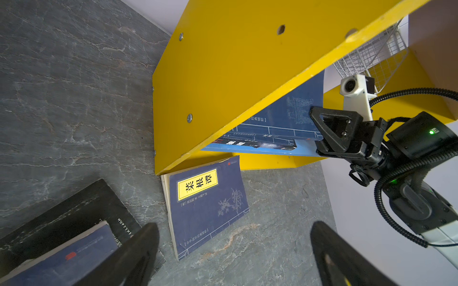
Question: If the camera pans right, will the black book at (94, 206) drift toward the middle of the frame?
Answer: no

Question: Suppose the black book gets nudged to the right in the picture; would it end up more centred?
Answer: yes

